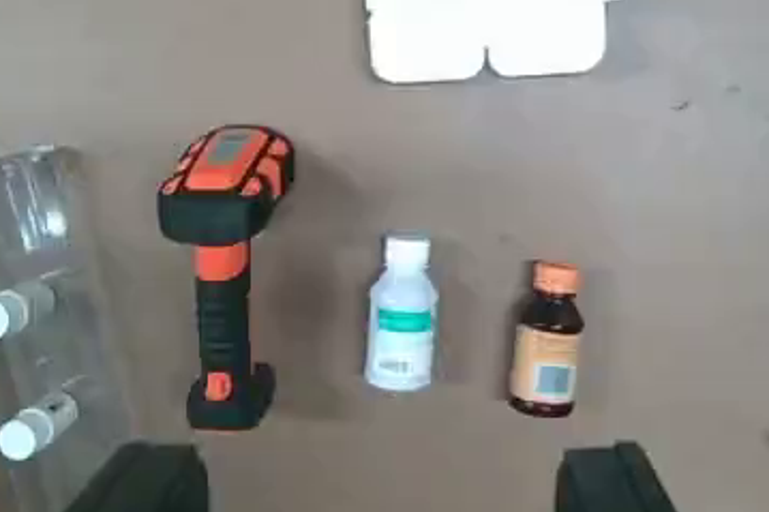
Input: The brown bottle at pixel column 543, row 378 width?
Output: Side to side, the width of the brown bottle at pixel column 543, row 378 is about 4.0cm.
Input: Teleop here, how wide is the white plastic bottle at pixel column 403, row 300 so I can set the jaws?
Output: In reality, the white plastic bottle at pixel column 403, row 300 is 4.2cm wide.
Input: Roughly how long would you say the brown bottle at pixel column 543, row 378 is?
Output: Based on the photo, the length of the brown bottle at pixel column 543, row 378 is estimated at 9.8cm.
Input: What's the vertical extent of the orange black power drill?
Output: The orange black power drill stands 11.6cm high.
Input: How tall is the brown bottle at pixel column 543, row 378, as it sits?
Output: In this pose, the height of the brown bottle at pixel column 543, row 378 is 4.2cm.
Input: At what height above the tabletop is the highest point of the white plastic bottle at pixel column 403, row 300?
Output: Measured up from the tabletop, the highest point of the white plastic bottle at pixel column 403, row 300 is at 4.4cm.
